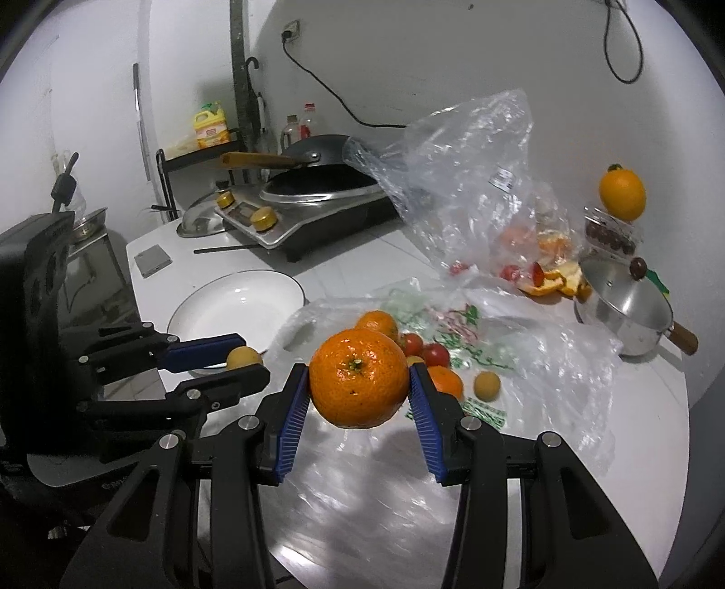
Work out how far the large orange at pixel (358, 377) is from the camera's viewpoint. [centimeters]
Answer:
In this image, the depth of the large orange at pixel (358, 377) is roughly 10.0 cm.
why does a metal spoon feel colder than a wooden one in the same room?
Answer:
metal conducts heat away from your hand faster than wood does.
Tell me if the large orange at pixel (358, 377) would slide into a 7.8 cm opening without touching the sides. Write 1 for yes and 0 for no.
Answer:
1
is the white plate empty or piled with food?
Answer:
the white plate looks empty.
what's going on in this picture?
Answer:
a black gripper with blue pads is holding an orange over a white table with plastic bags, fruit, a plate, a saucepan and a stove with a pan on it.
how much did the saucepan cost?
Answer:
can't tell from the photo.
